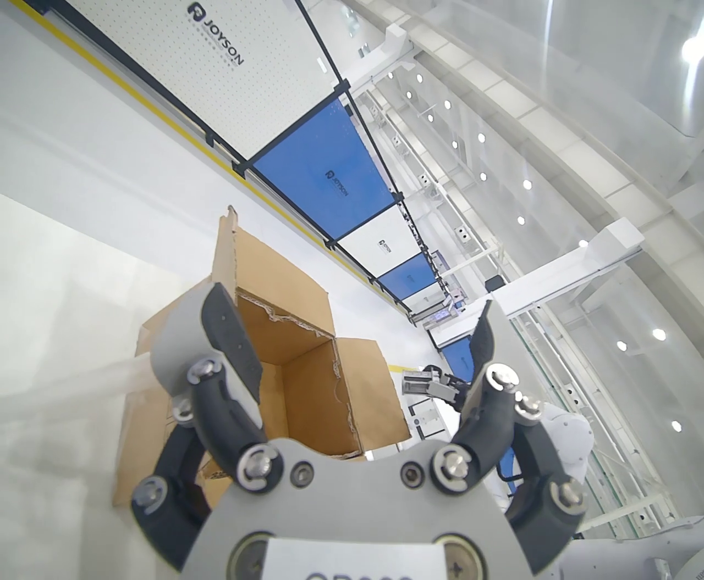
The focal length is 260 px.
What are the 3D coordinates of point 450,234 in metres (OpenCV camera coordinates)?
(2.554, -1.534, 7.121)

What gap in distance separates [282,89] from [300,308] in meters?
2.097

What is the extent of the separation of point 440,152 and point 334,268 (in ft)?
20.571

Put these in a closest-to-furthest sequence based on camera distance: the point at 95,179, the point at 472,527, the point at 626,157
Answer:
the point at 472,527 < the point at 95,179 < the point at 626,157

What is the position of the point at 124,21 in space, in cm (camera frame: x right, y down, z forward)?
(-131.1, -151.8, 127.8)

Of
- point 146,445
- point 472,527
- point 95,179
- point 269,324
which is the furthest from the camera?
point 95,179

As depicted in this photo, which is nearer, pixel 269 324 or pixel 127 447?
pixel 127 447

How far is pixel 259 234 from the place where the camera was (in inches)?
81.72

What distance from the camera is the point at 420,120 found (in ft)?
24.599

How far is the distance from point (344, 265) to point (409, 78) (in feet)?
22.331

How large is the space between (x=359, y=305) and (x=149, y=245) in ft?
8.154

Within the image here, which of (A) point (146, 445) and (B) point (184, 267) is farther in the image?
(B) point (184, 267)

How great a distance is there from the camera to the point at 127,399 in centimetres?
33.0

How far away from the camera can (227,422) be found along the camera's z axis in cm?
7.2

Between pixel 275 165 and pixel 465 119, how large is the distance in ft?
20.635

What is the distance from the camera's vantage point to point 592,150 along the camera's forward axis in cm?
480.4

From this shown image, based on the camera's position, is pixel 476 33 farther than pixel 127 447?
Yes

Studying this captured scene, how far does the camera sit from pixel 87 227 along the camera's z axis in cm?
95.9

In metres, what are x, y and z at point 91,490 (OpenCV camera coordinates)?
(-0.286, 0.216, 0.254)

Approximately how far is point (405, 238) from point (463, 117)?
16.326 feet

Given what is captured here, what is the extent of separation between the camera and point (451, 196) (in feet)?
24.290

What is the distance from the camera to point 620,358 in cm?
562.6

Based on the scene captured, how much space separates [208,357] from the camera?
0.274 feet
